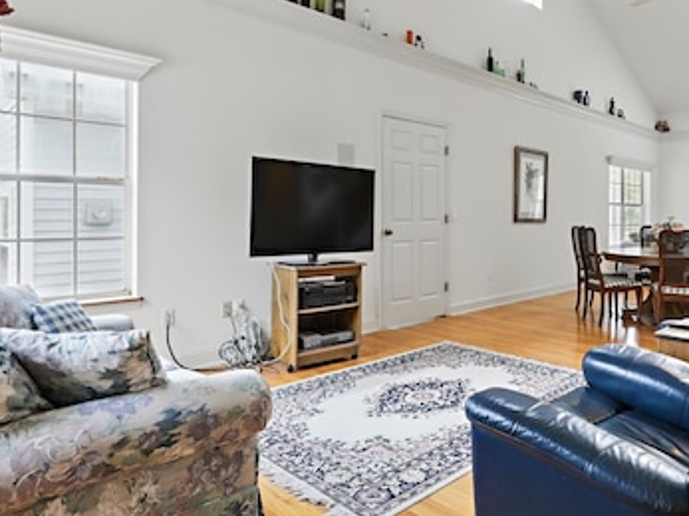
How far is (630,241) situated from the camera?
810cm

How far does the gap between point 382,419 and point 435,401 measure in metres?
0.39

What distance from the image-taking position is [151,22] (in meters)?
3.71

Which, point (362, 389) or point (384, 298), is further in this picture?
point (384, 298)

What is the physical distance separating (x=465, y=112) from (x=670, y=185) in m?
5.49

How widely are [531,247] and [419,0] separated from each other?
332 cm

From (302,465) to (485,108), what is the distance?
14.9ft

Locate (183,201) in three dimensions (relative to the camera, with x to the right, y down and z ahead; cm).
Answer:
(-106, -41, 394)

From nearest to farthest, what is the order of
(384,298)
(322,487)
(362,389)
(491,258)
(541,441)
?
(541,441) < (322,487) < (362,389) < (384,298) < (491,258)

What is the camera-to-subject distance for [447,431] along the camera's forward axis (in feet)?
9.37

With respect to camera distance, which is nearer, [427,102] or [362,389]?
[362,389]

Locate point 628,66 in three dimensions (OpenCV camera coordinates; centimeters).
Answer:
(461, -310, 790)

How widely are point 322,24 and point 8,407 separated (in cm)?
369

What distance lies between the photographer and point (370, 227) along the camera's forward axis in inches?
179

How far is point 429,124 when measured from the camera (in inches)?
210

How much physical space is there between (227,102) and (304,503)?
282 cm

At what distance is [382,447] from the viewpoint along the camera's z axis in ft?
8.92

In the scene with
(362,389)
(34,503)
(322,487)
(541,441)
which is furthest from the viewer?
(362,389)

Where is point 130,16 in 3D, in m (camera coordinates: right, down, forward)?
(-1.34, -1.56, 3.63)

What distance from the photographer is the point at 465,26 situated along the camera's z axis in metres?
5.55

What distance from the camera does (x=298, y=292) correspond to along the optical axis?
13.2ft

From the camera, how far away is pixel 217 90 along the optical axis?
4005 millimetres

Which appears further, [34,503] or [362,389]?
[362,389]
